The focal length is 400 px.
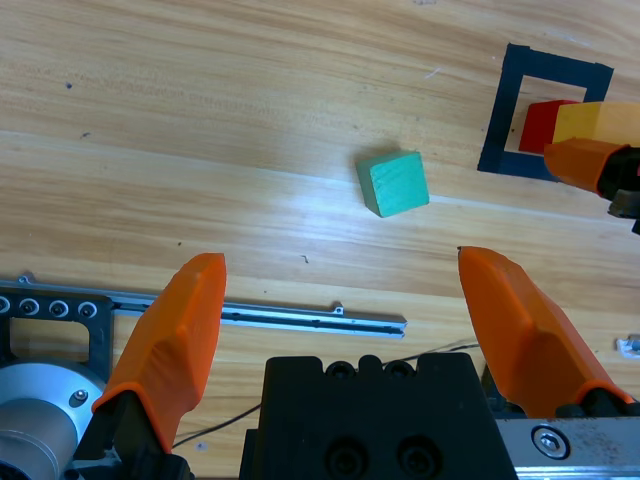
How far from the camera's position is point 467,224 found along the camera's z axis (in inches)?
13.88

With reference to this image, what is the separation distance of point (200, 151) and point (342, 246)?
139mm

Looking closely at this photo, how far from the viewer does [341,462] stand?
0.210ft

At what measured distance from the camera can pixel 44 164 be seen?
288mm

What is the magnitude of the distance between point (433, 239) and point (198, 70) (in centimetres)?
23.6

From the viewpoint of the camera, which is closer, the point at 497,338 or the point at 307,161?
the point at 497,338

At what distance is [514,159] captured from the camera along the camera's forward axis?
0.343 m

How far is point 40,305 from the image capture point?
0.950 ft

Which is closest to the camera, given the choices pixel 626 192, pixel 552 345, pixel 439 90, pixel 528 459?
pixel 528 459

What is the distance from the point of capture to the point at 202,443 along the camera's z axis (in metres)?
0.370

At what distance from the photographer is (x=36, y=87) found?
0.900ft

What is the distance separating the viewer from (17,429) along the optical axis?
0.263m

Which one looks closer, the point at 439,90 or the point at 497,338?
the point at 497,338

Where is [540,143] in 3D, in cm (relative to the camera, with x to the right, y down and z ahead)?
(18.1, -8.2, 31.9)

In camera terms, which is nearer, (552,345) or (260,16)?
(552,345)

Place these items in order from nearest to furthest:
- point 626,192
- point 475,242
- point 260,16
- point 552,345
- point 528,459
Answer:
point 528,459 < point 552,345 < point 626,192 < point 260,16 < point 475,242

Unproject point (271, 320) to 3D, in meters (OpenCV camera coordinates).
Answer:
(-0.040, 0.066, 0.334)

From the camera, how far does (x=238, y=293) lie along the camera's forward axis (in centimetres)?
33.7

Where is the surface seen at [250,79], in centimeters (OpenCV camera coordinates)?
(-5.1, -12.3, 29.5)

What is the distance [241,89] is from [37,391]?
0.274 meters

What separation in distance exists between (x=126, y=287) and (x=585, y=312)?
0.438 meters

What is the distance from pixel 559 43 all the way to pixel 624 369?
1.144 ft

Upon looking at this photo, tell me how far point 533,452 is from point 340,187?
0.273 meters
